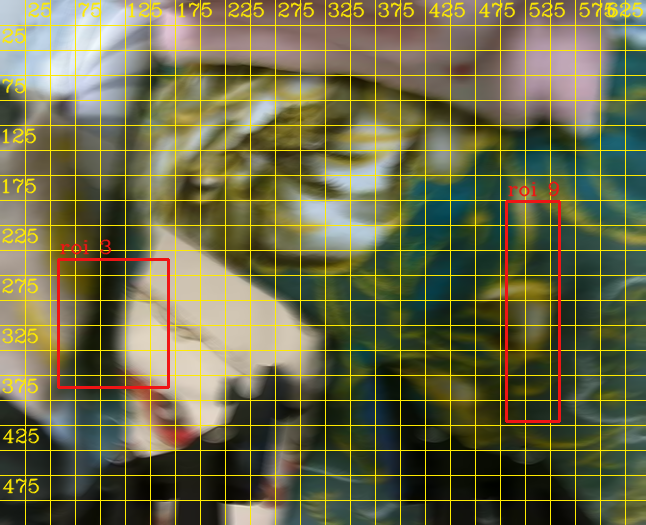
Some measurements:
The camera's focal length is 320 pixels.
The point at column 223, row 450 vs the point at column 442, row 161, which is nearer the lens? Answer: The point at column 223, row 450.
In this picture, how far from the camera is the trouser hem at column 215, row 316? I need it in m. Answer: 0.129 m.
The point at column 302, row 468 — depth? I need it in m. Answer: 0.119 m.
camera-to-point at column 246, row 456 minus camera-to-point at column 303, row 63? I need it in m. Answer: -0.037 m.
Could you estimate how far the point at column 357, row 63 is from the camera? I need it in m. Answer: 0.095 m.
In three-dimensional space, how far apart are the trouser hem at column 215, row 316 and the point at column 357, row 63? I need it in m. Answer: 0.114 m.
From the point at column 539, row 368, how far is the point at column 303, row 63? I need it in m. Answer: 0.141 m.
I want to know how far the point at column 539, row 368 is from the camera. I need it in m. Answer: 0.088 m.
